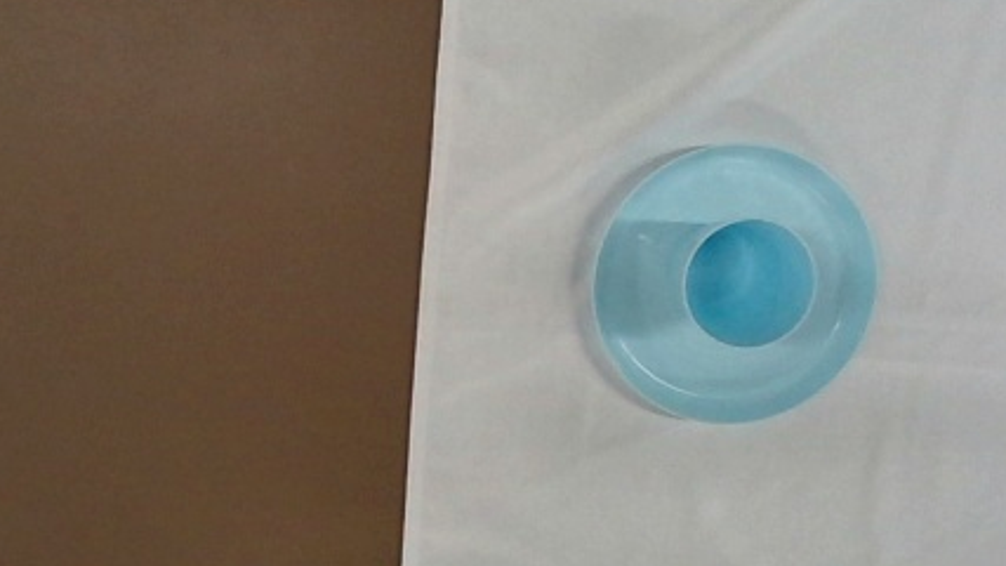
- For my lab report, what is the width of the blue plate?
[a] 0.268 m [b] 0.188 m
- b
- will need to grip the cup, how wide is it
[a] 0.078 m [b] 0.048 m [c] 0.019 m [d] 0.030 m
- a
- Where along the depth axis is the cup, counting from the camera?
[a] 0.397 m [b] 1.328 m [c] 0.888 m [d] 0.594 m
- d
